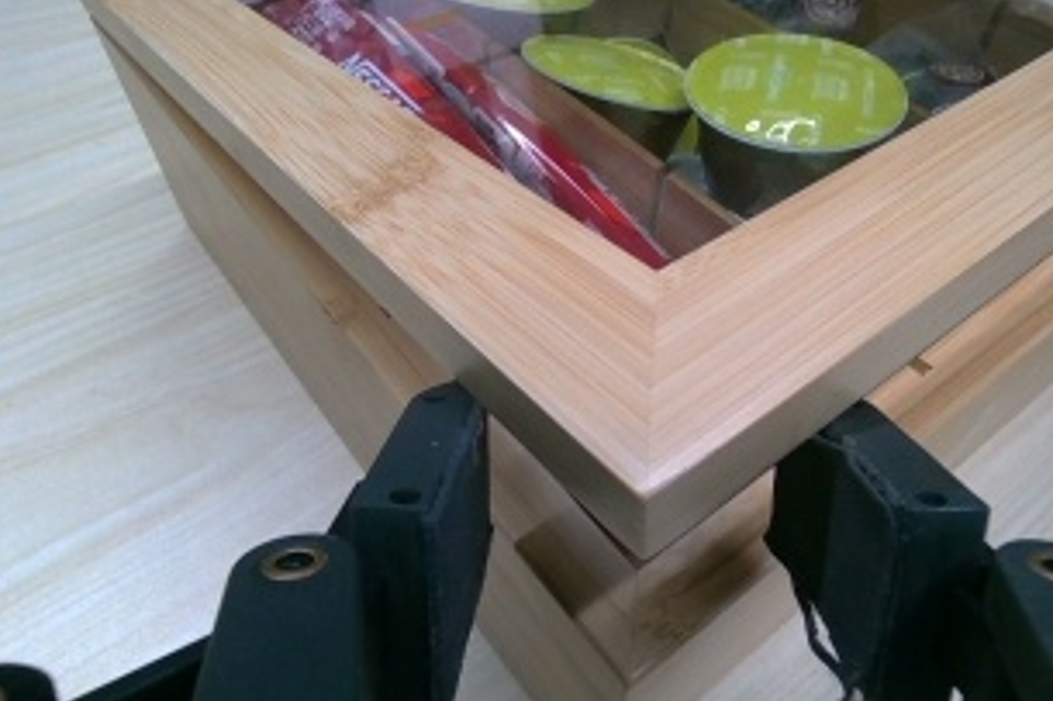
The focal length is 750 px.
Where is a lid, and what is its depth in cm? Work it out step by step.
Pixel: (799, 94)
Edge pixels: (688, 93), (906, 93)
Span in pixels = 906 - 688 = 218 px
True span ≈ 5.2 cm
Distance = focal length × true span / span in pixels = 750 × 5.2 / 218 = 17.9 cm
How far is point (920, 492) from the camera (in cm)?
7.3
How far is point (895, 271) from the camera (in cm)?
9.1
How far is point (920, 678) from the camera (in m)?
0.075
